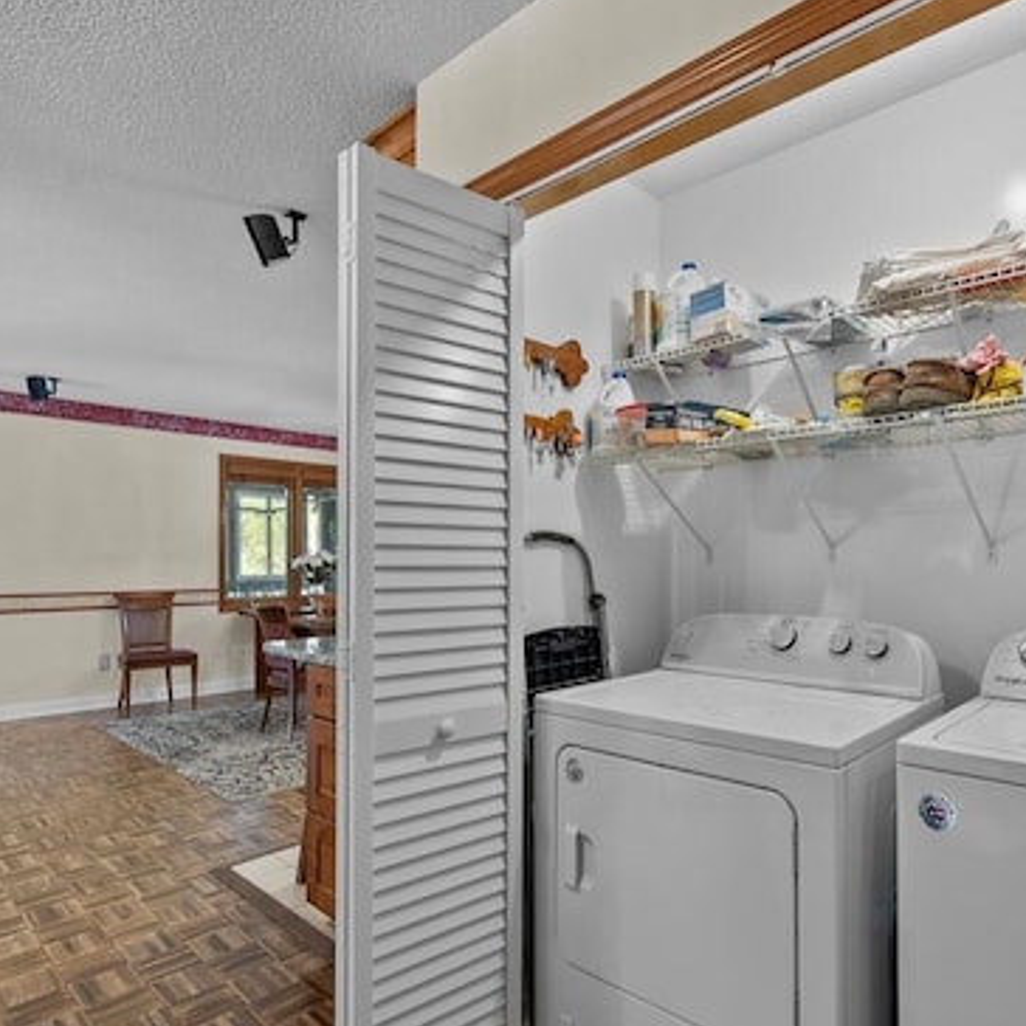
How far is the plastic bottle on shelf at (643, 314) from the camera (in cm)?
207.3
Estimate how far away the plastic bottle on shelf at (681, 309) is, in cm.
201.2
